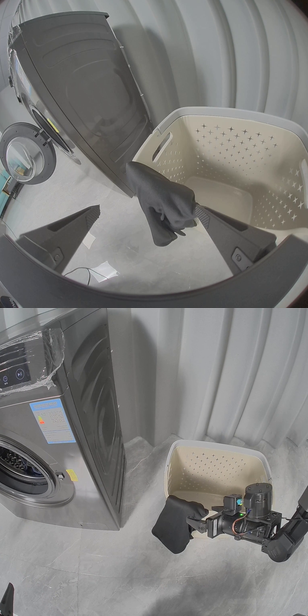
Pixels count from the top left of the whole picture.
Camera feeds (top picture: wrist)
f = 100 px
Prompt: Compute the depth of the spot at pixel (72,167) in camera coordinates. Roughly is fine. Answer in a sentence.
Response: In this image, the depth of the spot at pixel (72,167) is roughly 97 cm.

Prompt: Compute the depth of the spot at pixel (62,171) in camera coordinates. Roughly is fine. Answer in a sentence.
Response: In this image, the depth of the spot at pixel (62,171) is roughly 97 cm.

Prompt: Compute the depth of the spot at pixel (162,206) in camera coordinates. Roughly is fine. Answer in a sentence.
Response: In this image, the depth of the spot at pixel (162,206) is roughly 15 cm.

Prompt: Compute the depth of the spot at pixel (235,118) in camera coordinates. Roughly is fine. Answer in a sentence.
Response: In this image, the depth of the spot at pixel (235,118) is roughly 23 cm.

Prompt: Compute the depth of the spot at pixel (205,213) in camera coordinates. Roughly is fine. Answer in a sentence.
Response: In this image, the depth of the spot at pixel (205,213) is roughly 9 cm.

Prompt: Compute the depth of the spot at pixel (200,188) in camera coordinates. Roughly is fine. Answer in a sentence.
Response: In this image, the depth of the spot at pixel (200,188) is roughly 47 cm.

